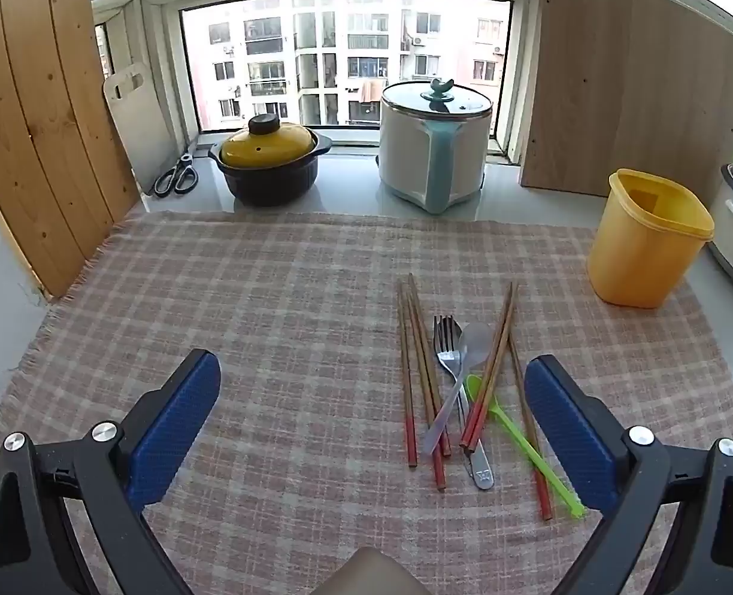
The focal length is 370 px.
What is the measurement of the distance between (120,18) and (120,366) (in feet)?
1.988

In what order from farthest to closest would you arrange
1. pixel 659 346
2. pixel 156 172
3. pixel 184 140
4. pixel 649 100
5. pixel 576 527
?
pixel 184 140 > pixel 156 172 > pixel 649 100 > pixel 659 346 > pixel 576 527

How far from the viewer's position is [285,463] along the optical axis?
0.291 meters

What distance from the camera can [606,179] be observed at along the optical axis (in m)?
0.553

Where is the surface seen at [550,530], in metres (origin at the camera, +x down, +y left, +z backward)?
(0.203, -0.151, -0.238)

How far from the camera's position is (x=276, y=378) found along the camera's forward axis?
34.8 cm

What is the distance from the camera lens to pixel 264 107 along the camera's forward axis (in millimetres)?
661

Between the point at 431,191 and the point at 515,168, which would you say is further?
the point at 515,168

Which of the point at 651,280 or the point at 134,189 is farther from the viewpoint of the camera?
the point at 134,189

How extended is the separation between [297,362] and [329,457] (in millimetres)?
104

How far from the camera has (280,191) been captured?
0.521 metres

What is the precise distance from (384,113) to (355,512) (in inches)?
19.30

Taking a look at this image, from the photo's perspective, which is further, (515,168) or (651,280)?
(515,168)

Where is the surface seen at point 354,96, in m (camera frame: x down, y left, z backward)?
(-0.388, 0.023, -0.638)

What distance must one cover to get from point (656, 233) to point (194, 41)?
831 mm

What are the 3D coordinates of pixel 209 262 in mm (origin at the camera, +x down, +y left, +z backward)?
(-42, 208, -455)

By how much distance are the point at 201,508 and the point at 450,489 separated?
21.0 cm

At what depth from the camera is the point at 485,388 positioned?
0.326 metres

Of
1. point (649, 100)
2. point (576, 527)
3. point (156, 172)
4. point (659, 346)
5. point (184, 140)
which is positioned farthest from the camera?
point (184, 140)

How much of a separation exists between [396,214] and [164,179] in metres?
0.446

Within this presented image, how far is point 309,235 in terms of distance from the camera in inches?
19.34

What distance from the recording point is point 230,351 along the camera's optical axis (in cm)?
36.7

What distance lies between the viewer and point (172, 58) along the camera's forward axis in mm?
533
